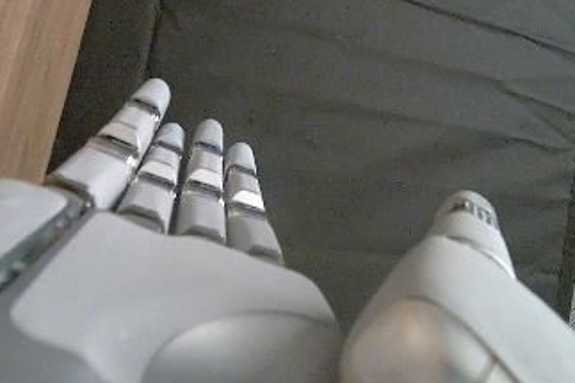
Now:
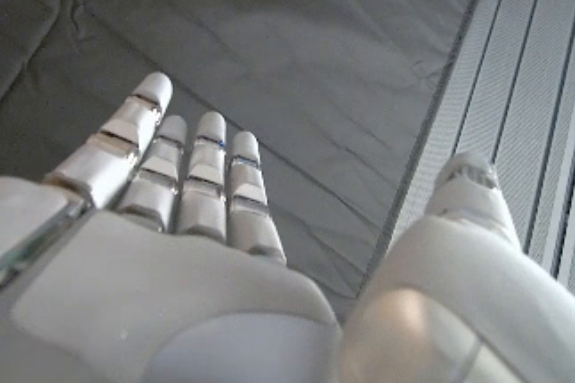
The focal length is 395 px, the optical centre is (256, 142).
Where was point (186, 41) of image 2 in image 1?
out of view
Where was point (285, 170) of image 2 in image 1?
[447, 22]
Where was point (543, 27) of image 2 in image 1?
out of view
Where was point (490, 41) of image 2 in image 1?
out of view
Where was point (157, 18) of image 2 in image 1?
out of view
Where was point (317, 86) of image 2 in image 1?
out of view
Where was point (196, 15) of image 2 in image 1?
out of view
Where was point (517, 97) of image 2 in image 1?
out of view
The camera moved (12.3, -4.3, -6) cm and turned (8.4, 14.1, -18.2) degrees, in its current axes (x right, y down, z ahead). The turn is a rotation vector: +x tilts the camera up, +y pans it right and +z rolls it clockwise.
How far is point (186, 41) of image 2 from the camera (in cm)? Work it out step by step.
Match in image 1: out of view, so can't triangulate
Depth by eye ≈ 70.1 cm
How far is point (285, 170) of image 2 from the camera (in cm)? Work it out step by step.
Match in image 1: (447, 22)
Lens distortion: small, but non-square pixels can throw off triangulation
Depth by eye ≈ 78.4 cm
